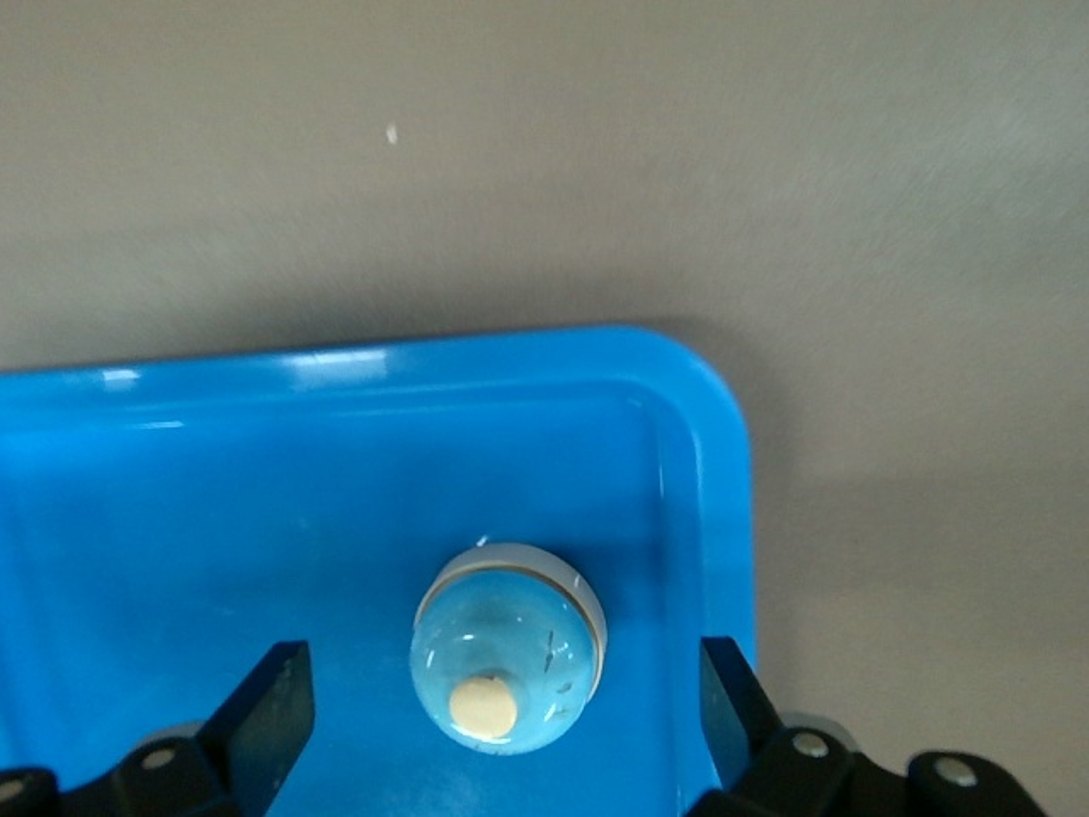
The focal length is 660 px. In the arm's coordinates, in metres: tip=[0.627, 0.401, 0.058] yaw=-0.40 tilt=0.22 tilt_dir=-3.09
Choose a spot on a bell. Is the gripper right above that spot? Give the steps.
Bell: at (507, 644)
Where the gripper would land: (536, 580)
Gap right in the picture ≈ -0.006 m
Gap up in the picture ≈ -0.013 m
Picture right, in the arm's axes = (cos(yaw), sin(yaw)) = (cos(-0.40), sin(-0.40)) = (0.921, -0.389)
Picture up, in the arm's axes = (-sin(yaw), cos(yaw)) = (0.389, 0.921)
Move = gap right · picture right + gap up · picture up = -0.006 · (0.921, -0.389) + (-0.013) · (0.389, 0.921) = (-0.011, -0.010) m
Goal = tip + move = (0.627, 0.401) + (-0.011, -0.010) = (0.616, 0.391) m
Distance to move = √((-0.011)² + (-0.010)²) = 0.015 m
Lined up (within 0.02 m)? 0.015 < 0.02, so yes
